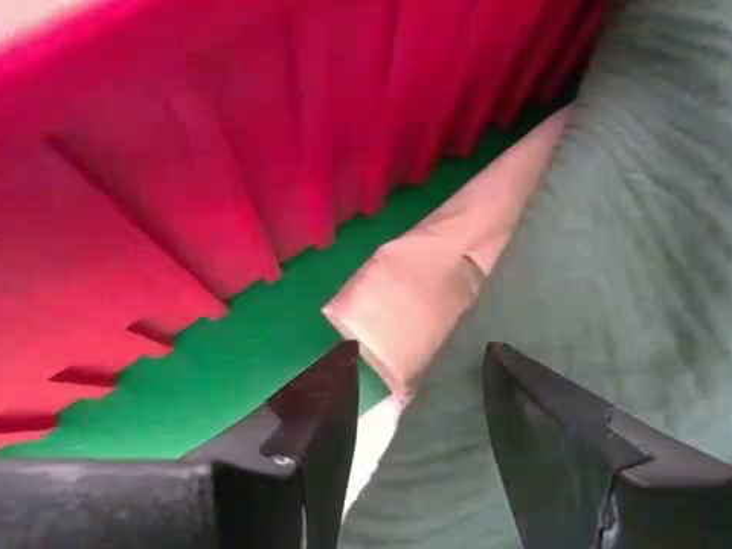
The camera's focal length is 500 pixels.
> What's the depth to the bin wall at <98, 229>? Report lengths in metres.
0.130 m
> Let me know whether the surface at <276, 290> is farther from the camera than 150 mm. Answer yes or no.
yes
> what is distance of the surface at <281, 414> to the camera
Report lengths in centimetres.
7.0 cm
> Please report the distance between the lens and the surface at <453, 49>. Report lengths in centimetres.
16.6 cm
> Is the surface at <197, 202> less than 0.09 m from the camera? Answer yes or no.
no
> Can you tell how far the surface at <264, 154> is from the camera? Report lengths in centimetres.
15.2 cm
